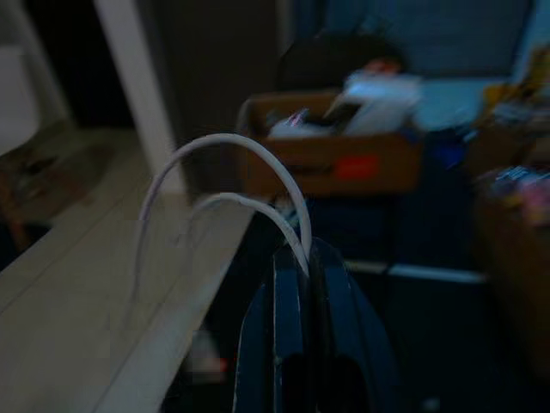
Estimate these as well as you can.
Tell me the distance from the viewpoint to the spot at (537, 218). Approximately 827 millimeters.
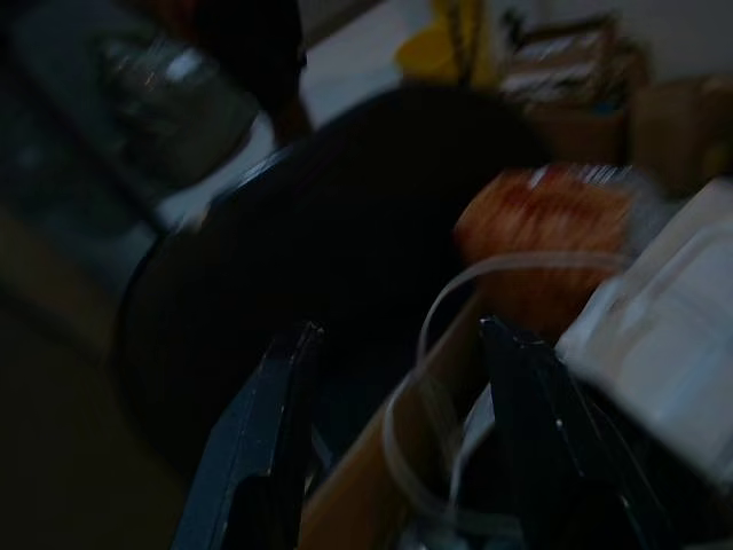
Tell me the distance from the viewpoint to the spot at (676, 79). Approximately 868 millimeters.
